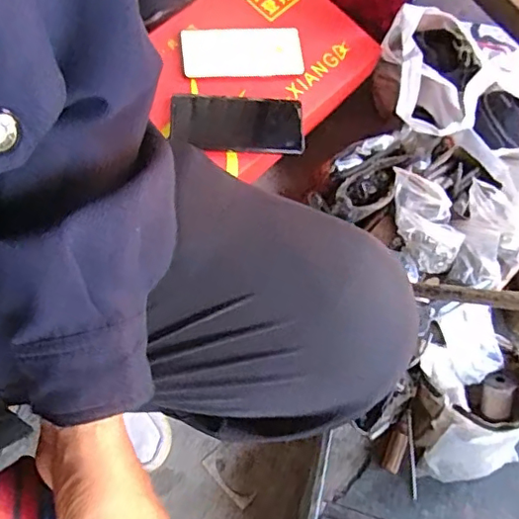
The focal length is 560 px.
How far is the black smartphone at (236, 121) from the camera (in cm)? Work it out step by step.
Edges: (170, 122), (301, 129)
True size across the line of sight ≈ 16.8 cm
Size in the image = √((301 − 170)² + (129 − 122)²) = 131 px
Depth = focal length × true size / size in the image = 560 × 16.8 / 131 = 71.8 cm
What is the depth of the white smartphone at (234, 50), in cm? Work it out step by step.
Edges: (181, 54), (302, 52)
True size across the line of sight ≈ 16.0 cm
Size in the image = √((302 − 181)² + (54 − 52)²) = 121 px
Depth = focal length × true size / size in the image = 560 × 16.0 / 121 = 74.0 cm
